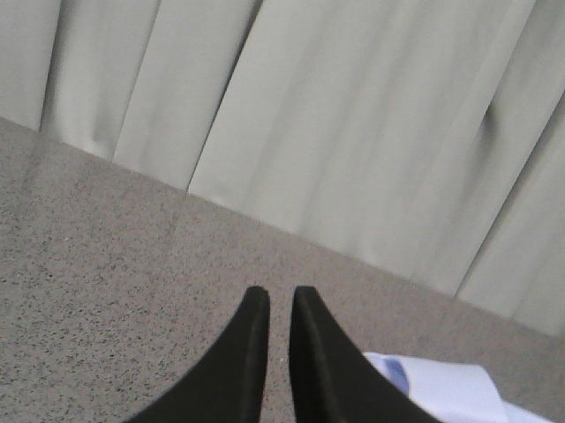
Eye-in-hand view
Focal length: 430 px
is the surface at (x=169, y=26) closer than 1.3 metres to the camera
Yes.
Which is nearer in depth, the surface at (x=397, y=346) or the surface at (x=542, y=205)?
The surface at (x=397, y=346).
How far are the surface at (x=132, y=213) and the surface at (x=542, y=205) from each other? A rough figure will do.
Roughly 0.54 metres.
